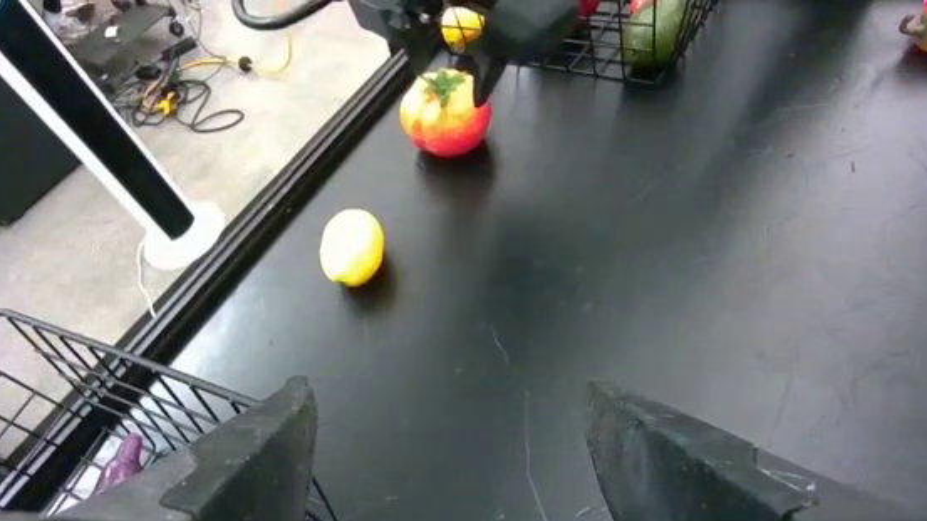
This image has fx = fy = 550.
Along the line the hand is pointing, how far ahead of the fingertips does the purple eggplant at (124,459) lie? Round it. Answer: 23 centimeters
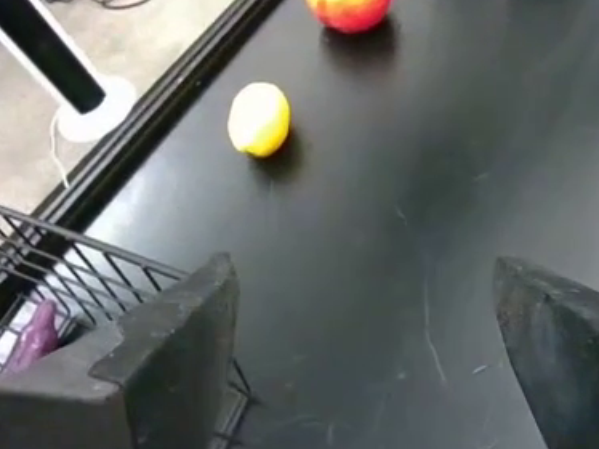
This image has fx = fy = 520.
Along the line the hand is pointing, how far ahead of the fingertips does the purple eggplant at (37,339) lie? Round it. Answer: 22 centimeters
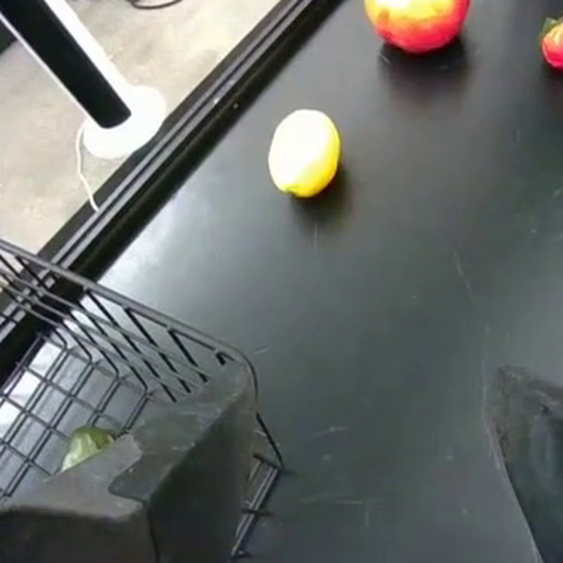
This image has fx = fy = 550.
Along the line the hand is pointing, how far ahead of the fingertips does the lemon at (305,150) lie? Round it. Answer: 30 centimeters
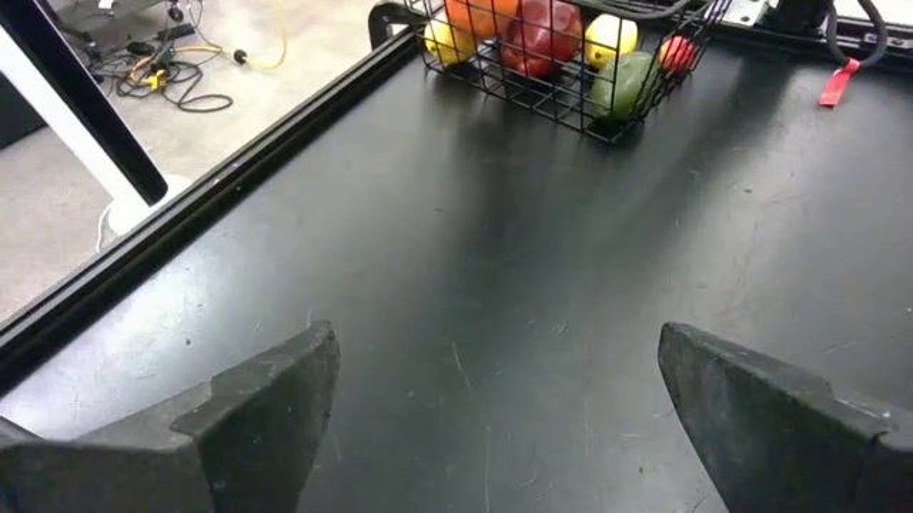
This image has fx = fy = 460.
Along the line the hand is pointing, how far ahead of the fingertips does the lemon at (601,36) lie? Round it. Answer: 40 centimeters
